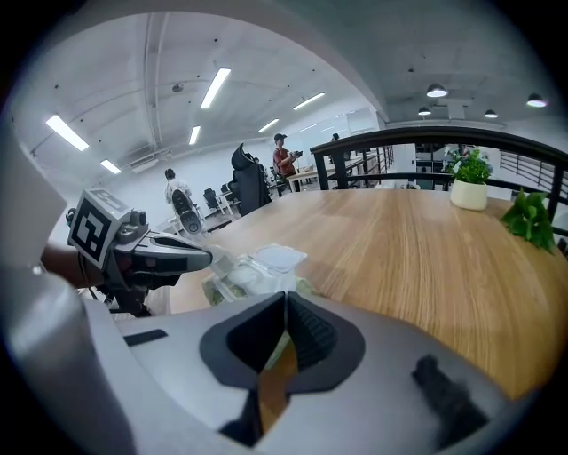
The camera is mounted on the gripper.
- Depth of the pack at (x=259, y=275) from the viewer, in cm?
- From the viewpoint of this photo, the pack at (x=259, y=275) is 18.3 cm away.
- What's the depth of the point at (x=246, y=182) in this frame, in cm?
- The depth of the point at (x=246, y=182) is 103.9 cm.
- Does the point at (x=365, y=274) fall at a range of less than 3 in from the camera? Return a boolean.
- false
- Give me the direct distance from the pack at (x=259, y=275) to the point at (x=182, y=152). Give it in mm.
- The pack at (x=259, y=275) and the point at (x=182, y=152) sit about 6348 mm from each other.
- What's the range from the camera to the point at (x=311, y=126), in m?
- The distance from the camera to the point at (x=311, y=126) is 4.508 m.
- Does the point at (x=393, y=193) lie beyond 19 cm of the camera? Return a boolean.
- true
